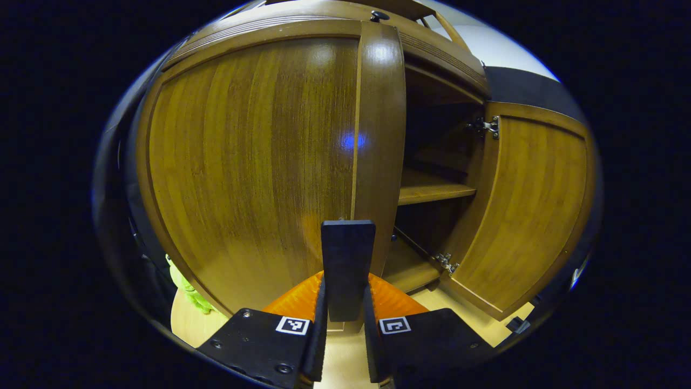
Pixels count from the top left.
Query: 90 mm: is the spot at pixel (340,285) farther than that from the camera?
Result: yes
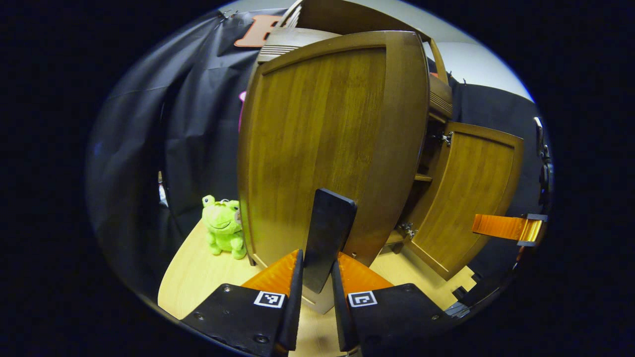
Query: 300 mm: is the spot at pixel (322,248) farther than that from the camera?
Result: no
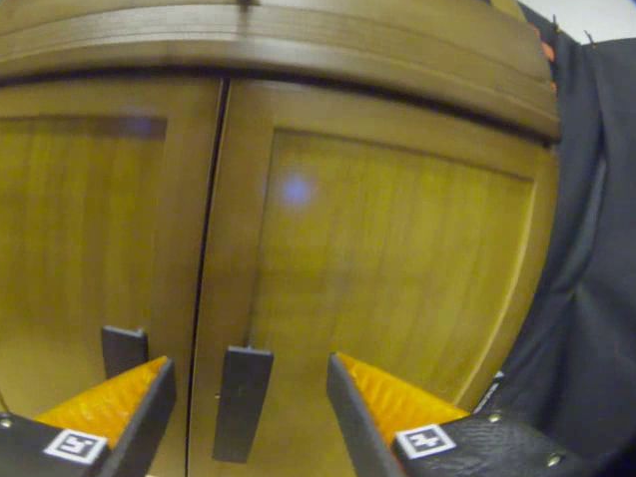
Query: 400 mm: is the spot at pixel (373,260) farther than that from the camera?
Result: no
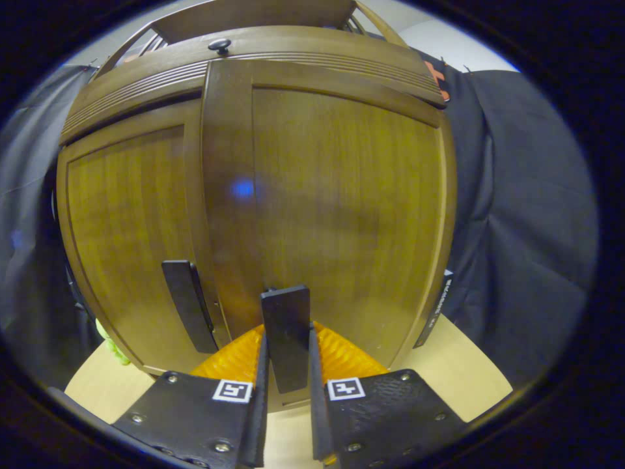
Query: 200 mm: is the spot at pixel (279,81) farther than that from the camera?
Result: no
